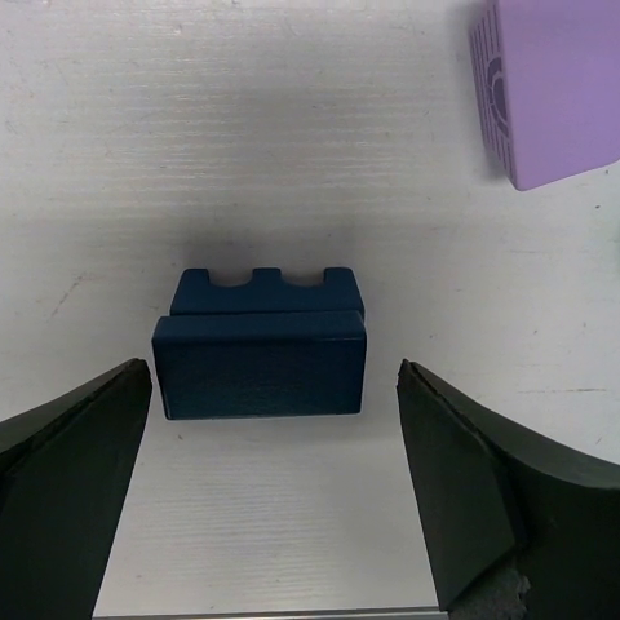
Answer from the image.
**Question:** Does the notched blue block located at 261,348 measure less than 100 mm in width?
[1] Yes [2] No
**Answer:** [1] Yes

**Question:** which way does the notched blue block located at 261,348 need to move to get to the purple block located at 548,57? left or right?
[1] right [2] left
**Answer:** [1] right

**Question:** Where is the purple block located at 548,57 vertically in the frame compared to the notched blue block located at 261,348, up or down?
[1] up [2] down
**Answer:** [1] up

